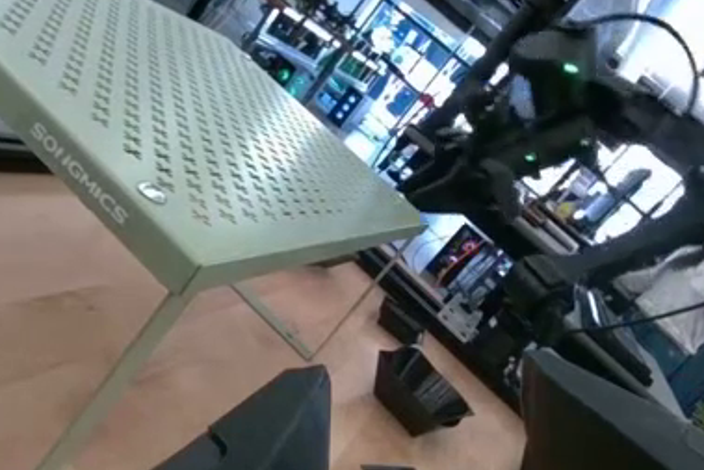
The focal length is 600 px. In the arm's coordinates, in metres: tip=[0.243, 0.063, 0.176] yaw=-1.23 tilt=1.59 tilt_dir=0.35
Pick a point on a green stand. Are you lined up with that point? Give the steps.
Green stand: pixel (138, 132)
Going straight down, the gripper lands: below the image
Offset right in the image: about -0.089 m
Offset up in the image: about 0.112 m
Image right, in the arm's axes = (cos(yaw), sin(yaw)) = (cos(-1.23), sin(-1.23)) = (0.334, -0.942)
Image up, in the arm's axes = (-sin(yaw), cos(yaw)) = (0.942, 0.334)
Move = offset right * image right + offset up * image up = -0.089 * (0.334, -0.942) + 0.112 * (0.942, 0.334) = (0.076, 0.121) m
Target = tip + move = (0.243, 0.063) + (0.076, 0.121) = (0.319, 0.184) m
Length of the move = sqrt(0.076^2 + 0.121^2) = 0.143 m
Lined up (within 0.02 m)? 0.143 >= 0.02, so no
